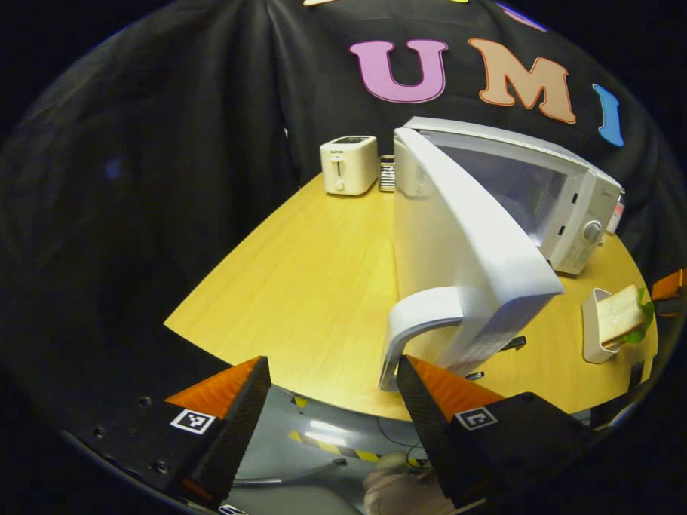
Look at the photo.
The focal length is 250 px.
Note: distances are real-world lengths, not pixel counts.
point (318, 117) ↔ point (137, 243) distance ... 72.1 cm
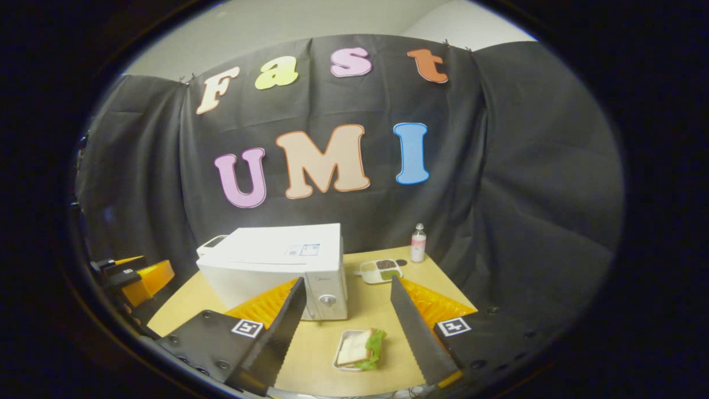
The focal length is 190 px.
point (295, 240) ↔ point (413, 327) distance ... 50.3 cm
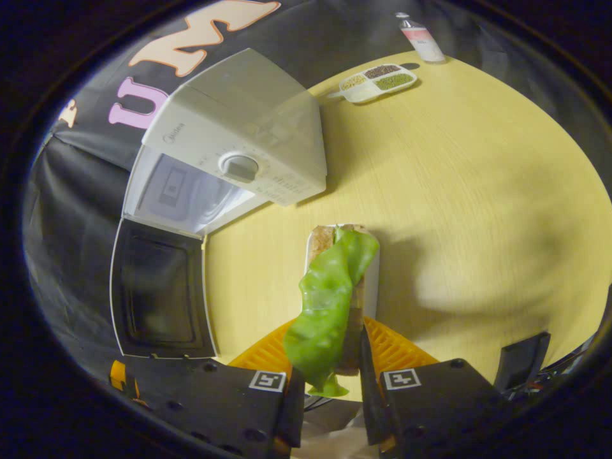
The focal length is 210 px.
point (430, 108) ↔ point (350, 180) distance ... 19.1 cm
